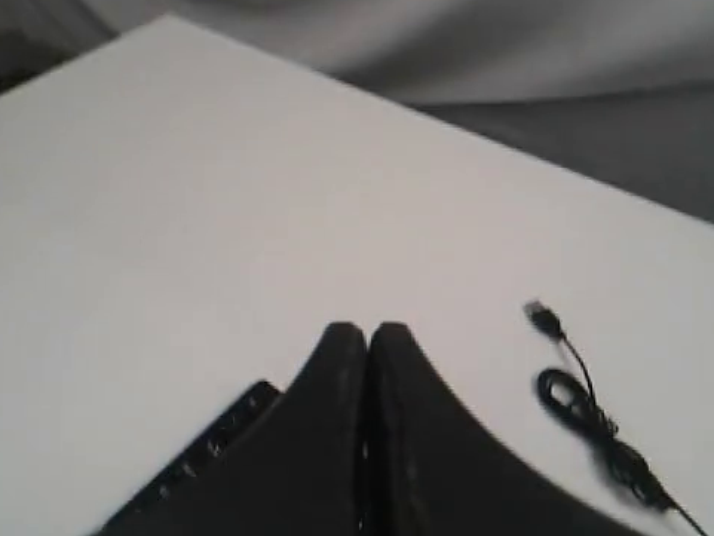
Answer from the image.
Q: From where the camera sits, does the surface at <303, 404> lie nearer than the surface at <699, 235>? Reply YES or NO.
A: YES
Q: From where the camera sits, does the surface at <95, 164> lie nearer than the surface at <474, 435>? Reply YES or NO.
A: NO
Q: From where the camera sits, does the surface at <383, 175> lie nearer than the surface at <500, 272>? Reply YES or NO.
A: NO
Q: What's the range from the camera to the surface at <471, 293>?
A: ~588 mm
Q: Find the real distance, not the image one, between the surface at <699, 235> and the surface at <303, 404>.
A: ~599 mm
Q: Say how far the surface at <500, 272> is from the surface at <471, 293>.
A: ~34 mm
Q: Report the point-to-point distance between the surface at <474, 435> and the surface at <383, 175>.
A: ~632 mm
